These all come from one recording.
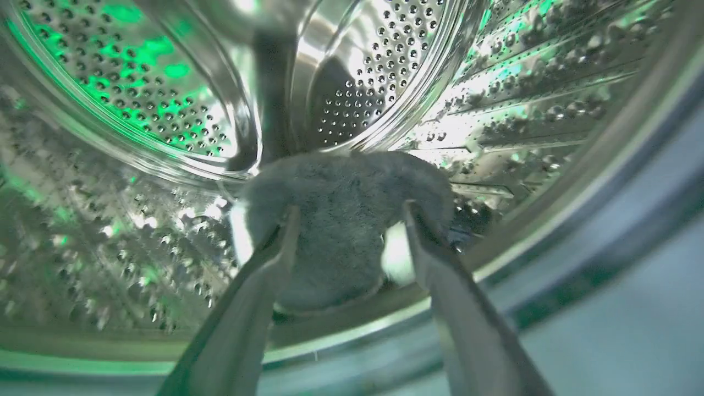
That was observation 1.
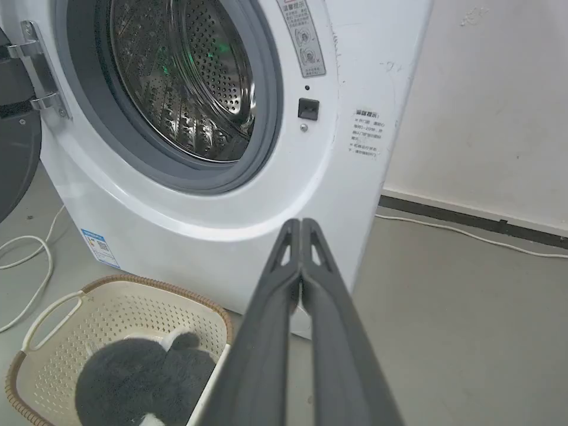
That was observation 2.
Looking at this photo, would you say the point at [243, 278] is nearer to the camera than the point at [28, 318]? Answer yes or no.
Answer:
Yes.
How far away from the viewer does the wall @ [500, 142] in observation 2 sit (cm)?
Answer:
71.3 centimeters.
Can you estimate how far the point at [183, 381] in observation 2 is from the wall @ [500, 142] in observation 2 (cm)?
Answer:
88.2 centimeters.
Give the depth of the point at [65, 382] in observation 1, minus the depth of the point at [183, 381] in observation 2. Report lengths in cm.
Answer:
-34.6 centimeters.
